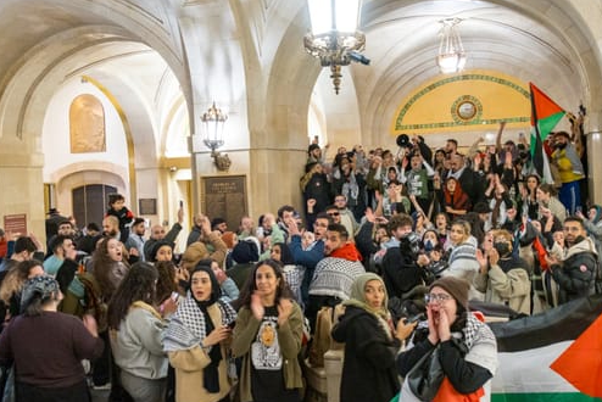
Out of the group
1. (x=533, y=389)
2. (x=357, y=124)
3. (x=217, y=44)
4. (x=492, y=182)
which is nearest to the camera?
(x=533, y=389)

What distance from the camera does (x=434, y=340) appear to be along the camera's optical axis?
2918mm

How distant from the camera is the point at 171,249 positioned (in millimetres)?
5596

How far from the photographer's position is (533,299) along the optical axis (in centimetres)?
590

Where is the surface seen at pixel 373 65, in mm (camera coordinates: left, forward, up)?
(-1994, 17442, 3733)

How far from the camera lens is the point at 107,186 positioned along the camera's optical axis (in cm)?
2056

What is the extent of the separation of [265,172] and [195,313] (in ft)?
21.4

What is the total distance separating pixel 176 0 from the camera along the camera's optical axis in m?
9.98

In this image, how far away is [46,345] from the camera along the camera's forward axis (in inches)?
152

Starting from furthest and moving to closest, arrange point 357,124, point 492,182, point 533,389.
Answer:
1. point 357,124
2. point 492,182
3. point 533,389

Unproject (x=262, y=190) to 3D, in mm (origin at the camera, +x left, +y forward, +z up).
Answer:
(630, 10431, 169)

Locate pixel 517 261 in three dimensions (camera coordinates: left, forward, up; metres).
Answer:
(-1.90, 5.52, -0.53)

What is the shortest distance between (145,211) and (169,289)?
15021mm

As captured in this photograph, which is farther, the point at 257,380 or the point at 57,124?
the point at 57,124

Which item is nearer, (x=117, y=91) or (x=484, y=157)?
(x=484, y=157)

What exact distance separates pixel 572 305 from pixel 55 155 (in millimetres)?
19195

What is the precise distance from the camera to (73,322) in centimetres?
392

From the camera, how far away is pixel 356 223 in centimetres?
910

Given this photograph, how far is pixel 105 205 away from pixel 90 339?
1726cm

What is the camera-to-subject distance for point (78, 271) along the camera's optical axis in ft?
20.0

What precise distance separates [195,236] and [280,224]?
3.48ft

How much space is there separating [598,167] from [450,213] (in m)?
2.15

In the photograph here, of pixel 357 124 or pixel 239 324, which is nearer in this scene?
pixel 239 324
